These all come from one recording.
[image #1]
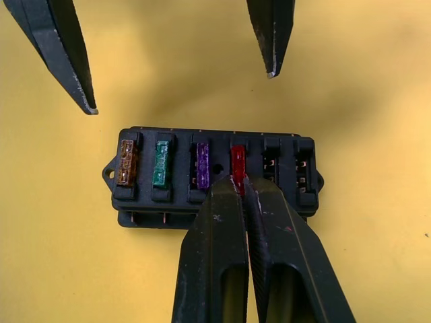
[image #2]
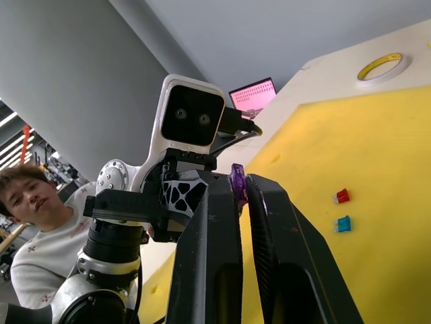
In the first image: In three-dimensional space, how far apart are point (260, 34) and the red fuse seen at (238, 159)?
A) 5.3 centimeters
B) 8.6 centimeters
A
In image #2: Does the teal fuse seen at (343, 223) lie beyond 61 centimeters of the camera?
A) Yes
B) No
B
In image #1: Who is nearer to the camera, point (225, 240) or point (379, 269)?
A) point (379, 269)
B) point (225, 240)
B
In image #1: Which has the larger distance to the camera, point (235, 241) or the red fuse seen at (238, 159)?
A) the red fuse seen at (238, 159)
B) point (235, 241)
A
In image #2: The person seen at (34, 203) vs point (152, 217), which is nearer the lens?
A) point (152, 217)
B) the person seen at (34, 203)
A
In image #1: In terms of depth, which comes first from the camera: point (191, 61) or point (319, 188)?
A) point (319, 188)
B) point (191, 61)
A
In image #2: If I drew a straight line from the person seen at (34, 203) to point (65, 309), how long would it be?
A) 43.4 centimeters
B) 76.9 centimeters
B
